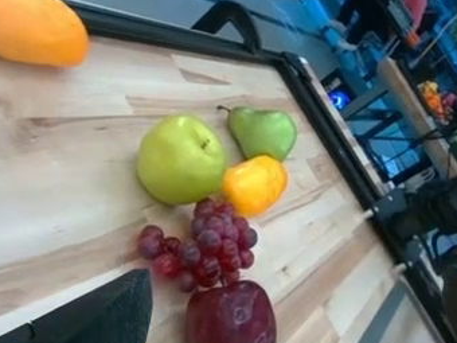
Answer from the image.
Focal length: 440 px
If the arms must not cross, with one working from the image's left and the other from its right, which object goes to the right arm, the green pear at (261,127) or the green apple at (180,152)?

The green pear

After turning the image 90 degrees clockwise, is the green pear below or above the green apple at (180,152)?

Below

If the photo were a map with north at the top, would the dark maroon apple at (229,314) be south of the green pear?

Yes

Would a line sliding down from the top of the photo reach the dark maroon apple at (229,314) before the green pear?

No

